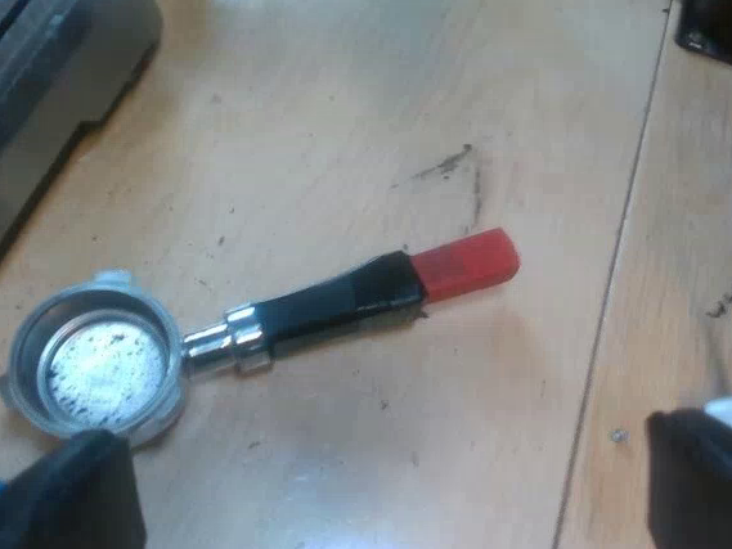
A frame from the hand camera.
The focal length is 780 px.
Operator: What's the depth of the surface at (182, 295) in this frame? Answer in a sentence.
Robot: The surface at (182, 295) appears at a camera distance of 33.6 cm.
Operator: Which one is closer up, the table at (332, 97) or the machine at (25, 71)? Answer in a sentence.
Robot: Between the machine at (25, 71) and the table at (332, 97), the nearer to the camera turns out to be the machine.
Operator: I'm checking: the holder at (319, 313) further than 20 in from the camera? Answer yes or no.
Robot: no
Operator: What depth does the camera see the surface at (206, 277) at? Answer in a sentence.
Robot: In this image, the depth of the surface at (206, 277) is roughly 34.2 cm.
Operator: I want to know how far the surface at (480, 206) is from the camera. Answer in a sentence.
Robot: Along the camera's viewing axis, the surface at (480, 206) is 38.2 cm out.
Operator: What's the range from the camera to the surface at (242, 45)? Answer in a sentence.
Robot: The distance from the camera to the surface at (242, 45) is 41.2 cm.
